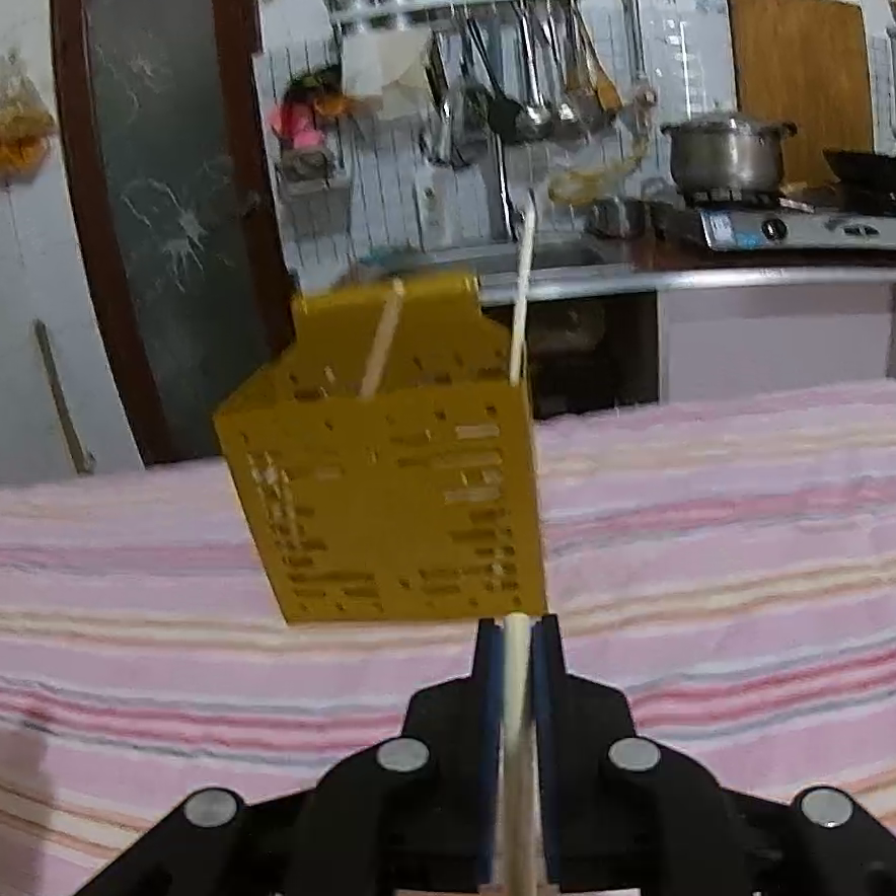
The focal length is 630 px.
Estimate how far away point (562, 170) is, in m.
1.38
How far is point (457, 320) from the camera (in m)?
0.33
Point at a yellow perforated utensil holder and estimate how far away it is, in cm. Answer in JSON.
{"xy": [395, 503], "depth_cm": 29.5}
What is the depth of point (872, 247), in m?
1.06
